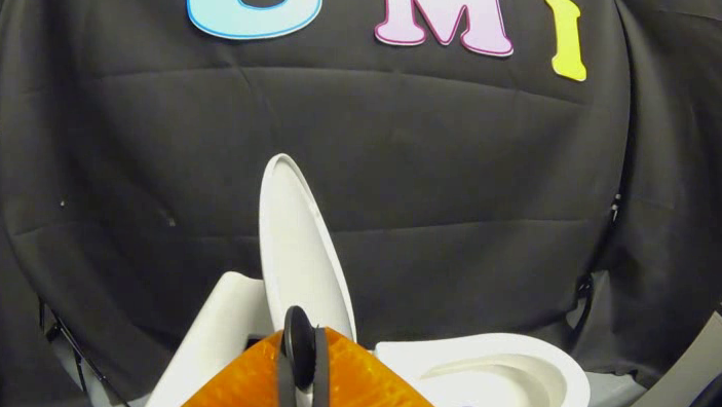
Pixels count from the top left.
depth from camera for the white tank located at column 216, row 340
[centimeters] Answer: 33.4 centimetres
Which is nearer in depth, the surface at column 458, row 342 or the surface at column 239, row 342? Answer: the surface at column 239, row 342
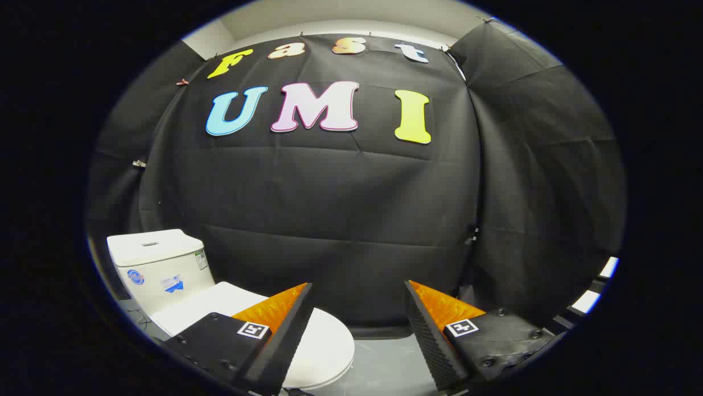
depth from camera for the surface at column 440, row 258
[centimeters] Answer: 69.6 centimetres
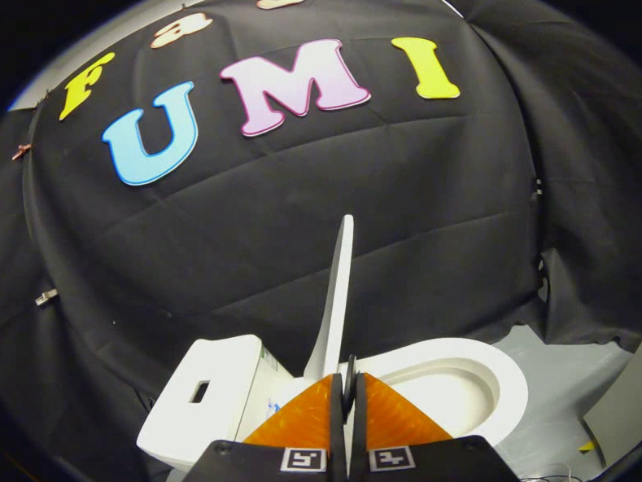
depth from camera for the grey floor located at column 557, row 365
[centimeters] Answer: 58.6 centimetres
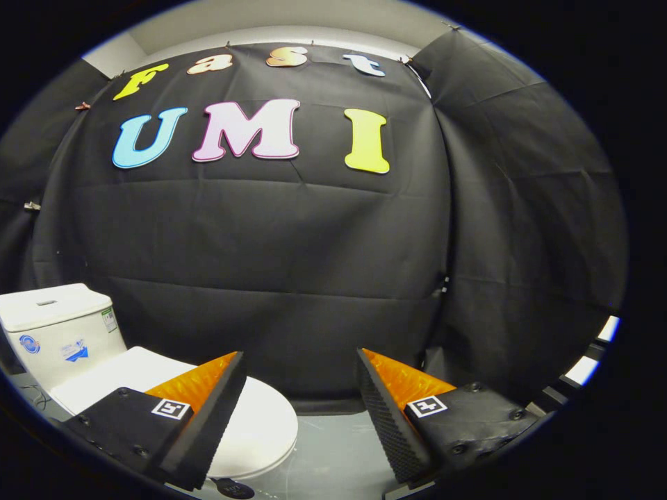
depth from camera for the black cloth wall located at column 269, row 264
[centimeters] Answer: 66.0 centimetres
